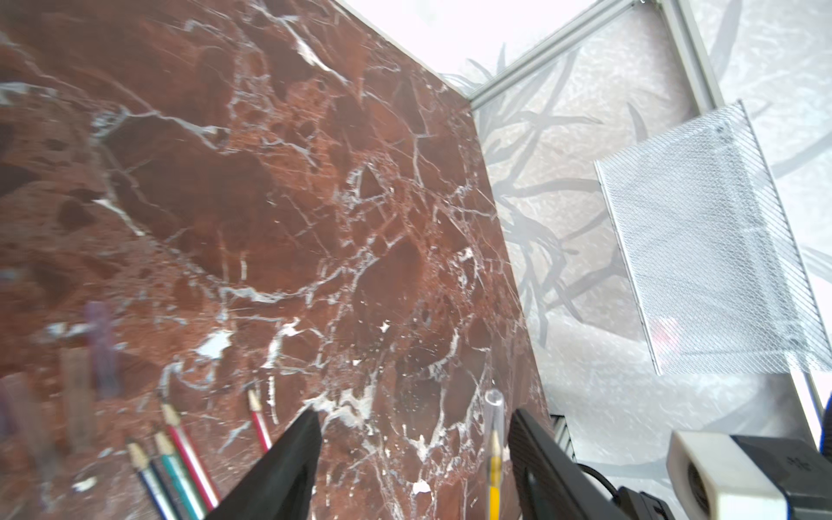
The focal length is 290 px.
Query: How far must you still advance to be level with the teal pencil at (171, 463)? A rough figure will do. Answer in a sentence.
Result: The remaining forward travel before the fingers are even with the teal pencil at (171, 463) is 0.04 m.
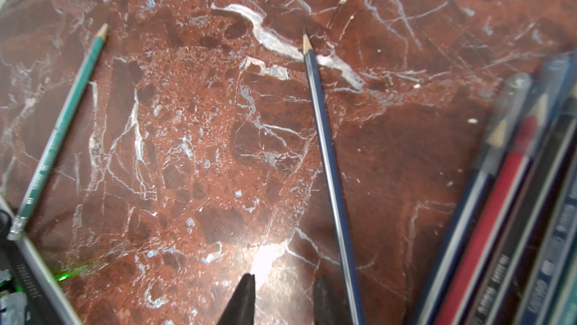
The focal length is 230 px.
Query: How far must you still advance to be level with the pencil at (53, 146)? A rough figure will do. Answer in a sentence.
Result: The remaining forward travel before the fingers are even with the pencil at (53, 146) is 0.11 m.
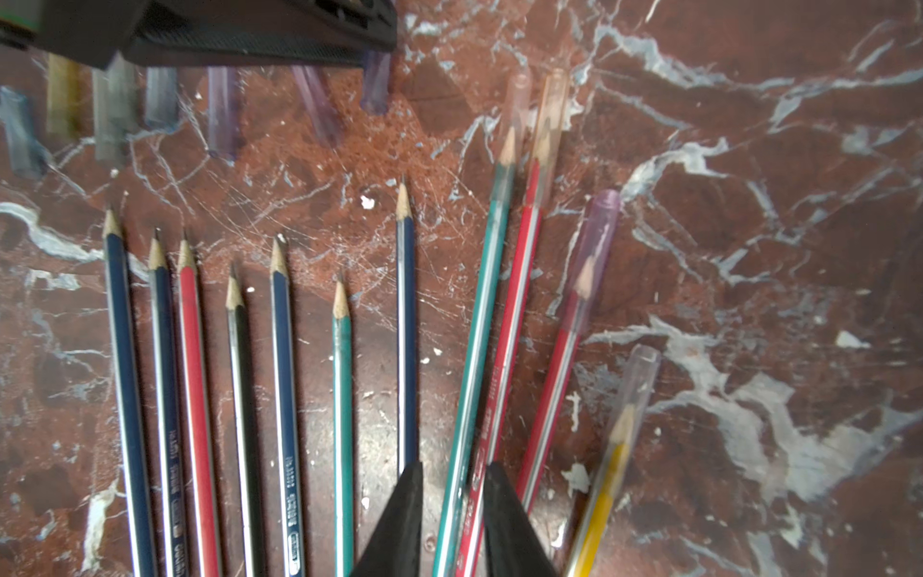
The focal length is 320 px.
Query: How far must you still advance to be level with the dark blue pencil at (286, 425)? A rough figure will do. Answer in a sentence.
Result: The remaining forward travel before the fingers are even with the dark blue pencil at (286, 425) is 0.03 m.
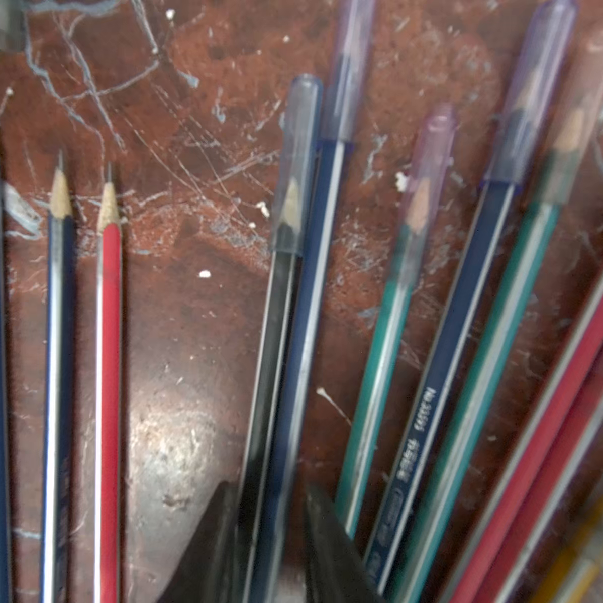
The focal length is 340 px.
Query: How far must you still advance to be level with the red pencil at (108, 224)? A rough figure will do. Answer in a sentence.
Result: The remaining forward travel before the fingers are even with the red pencil at (108, 224) is 0.04 m.
